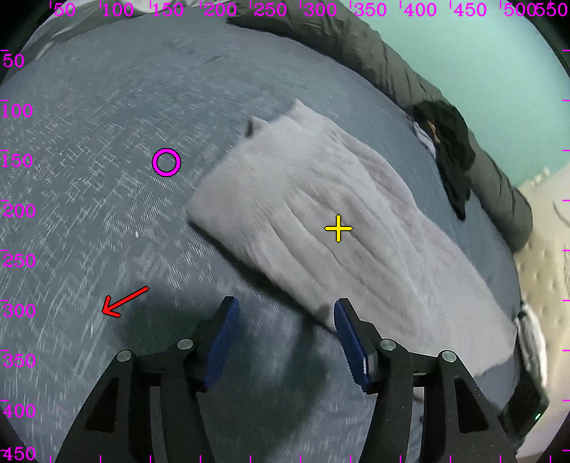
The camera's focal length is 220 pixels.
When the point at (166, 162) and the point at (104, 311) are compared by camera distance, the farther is the point at (166, 162).
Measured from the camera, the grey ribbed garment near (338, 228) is 143 mm away.
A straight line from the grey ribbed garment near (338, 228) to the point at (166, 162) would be 133 mm long.
